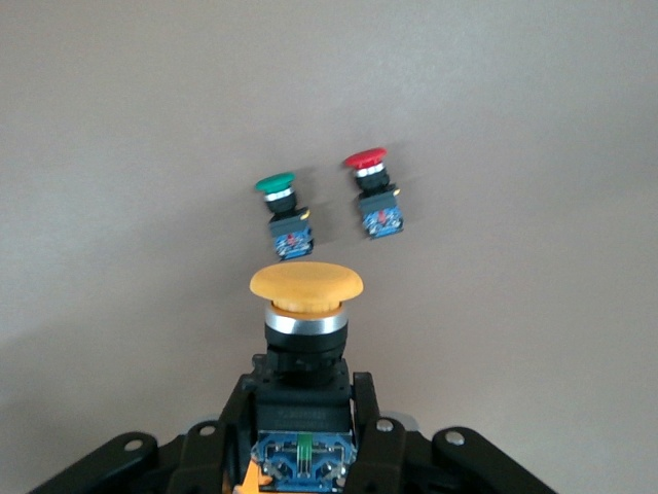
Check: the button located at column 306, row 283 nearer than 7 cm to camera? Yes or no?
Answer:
No.
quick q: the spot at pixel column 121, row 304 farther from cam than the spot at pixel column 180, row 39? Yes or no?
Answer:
Yes.
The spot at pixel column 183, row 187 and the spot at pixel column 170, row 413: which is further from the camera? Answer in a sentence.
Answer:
Between the spot at pixel column 183, row 187 and the spot at pixel column 170, row 413, the object deeper in the scene is the spot at pixel column 170, row 413.
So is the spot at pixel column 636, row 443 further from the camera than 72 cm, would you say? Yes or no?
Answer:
No.
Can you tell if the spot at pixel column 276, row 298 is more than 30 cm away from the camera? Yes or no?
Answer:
No.
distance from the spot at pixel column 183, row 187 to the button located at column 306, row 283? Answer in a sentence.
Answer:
The button located at column 306, row 283 lies at a distance from the spot at pixel column 183, row 187 of about 30.3 cm.
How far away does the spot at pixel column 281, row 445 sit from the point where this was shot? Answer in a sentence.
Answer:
Along the camera's viewing axis, the spot at pixel column 281, row 445 is 13.8 cm out.
